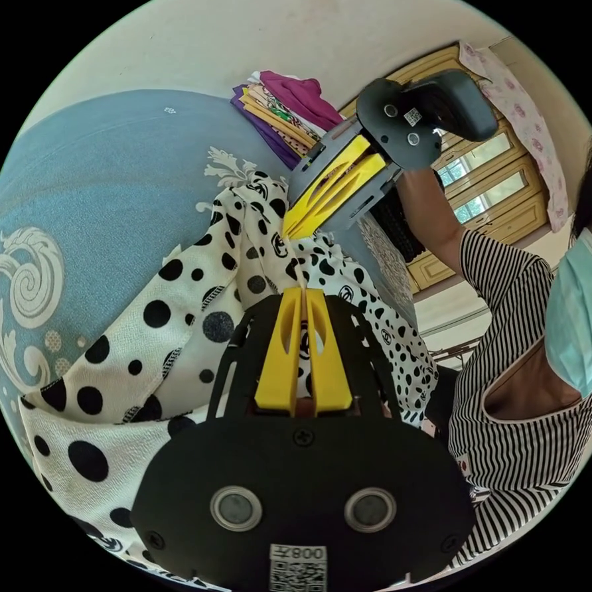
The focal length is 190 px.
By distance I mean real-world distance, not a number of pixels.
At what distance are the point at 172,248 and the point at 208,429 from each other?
0.153m

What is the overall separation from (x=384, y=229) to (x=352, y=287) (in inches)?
27.49

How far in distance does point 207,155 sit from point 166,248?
183 mm

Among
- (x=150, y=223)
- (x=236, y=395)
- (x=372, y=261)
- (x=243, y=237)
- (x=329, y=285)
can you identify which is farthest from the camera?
(x=372, y=261)

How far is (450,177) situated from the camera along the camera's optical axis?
1006mm

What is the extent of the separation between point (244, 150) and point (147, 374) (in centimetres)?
38.2

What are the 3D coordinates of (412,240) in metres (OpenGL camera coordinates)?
(0.606, 0.291, -0.830)

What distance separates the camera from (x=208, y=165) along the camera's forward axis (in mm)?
210

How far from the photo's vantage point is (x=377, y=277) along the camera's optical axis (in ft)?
1.544

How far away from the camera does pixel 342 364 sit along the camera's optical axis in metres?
0.074

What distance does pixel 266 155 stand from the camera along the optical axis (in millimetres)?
339

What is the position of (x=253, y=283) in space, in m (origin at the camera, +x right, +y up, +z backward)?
(-0.044, 0.013, -0.190)

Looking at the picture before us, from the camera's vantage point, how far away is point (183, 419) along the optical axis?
0.313 ft

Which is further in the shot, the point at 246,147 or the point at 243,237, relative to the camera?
the point at 246,147

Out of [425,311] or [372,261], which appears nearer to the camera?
[372,261]

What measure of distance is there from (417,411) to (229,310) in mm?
421

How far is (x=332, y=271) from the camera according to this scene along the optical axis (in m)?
0.288

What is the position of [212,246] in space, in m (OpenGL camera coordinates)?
(-0.074, 0.043, -0.151)

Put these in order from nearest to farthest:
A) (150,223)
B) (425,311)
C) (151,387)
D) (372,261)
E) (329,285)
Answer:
(151,387) < (150,223) < (329,285) < (372,261) < (425,311)

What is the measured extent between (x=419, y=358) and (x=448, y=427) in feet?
0.869

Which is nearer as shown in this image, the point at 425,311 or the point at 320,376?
the point at 320,376

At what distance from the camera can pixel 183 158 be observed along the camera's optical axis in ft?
0.594

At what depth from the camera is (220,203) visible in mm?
189
